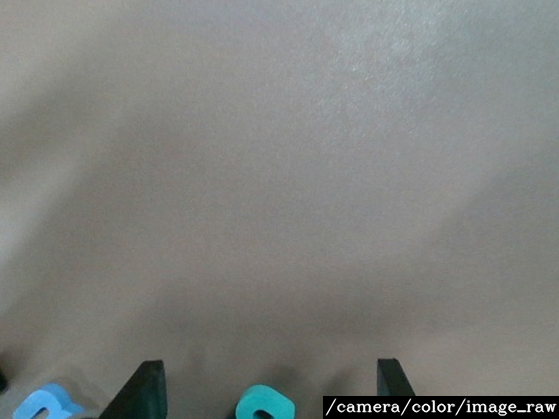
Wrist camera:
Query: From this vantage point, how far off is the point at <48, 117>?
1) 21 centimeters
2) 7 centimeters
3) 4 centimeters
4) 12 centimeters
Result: 1)
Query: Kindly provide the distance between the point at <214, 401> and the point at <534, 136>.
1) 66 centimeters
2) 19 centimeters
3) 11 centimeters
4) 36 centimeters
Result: 2)
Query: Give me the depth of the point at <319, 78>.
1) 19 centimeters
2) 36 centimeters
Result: 1)
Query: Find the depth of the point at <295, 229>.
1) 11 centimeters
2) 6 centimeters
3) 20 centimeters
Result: 3)
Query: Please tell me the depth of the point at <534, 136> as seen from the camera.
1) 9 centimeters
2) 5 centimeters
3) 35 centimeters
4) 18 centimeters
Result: 4)
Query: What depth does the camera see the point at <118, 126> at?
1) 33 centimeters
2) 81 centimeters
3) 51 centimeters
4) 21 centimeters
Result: 4)
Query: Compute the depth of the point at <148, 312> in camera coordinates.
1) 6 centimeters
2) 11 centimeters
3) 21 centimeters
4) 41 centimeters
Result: 3)
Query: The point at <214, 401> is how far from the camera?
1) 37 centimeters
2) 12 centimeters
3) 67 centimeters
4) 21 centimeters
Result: 4)
